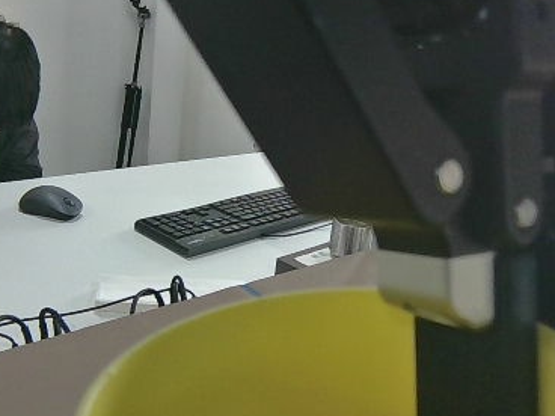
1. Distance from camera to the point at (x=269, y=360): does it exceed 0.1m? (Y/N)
Y
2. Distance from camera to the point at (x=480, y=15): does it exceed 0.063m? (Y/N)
Y
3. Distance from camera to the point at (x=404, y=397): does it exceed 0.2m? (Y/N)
N
